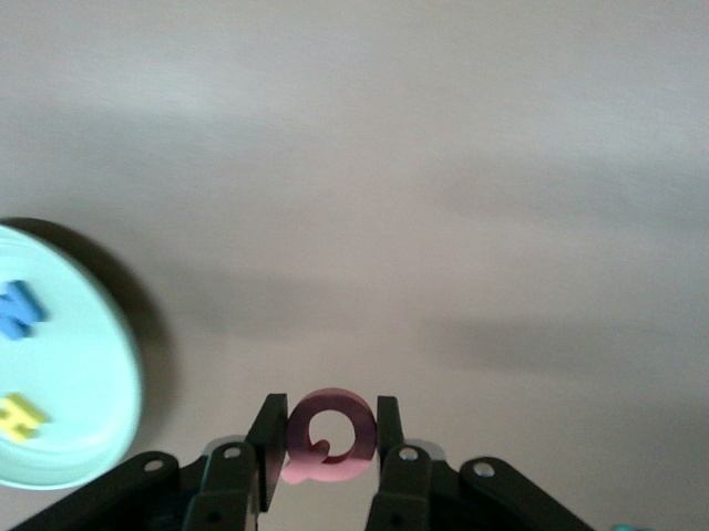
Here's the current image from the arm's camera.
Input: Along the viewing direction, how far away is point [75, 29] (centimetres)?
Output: From the viewpoint of this photo, point [75, 29] is 24.3 cm away.
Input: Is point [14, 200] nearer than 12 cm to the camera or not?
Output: No.
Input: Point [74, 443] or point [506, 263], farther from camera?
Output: Of point [74, 443] and point [506, 263], the camera is farther from point [74, 443].
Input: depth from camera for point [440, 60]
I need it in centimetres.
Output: Point [440, 60] sits 22.5 cm from the camera.
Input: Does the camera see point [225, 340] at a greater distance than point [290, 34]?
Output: Yes.
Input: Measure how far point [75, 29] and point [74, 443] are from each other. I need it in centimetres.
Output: From point [75, 29] to point [74, 443] it is 28.3 cm.
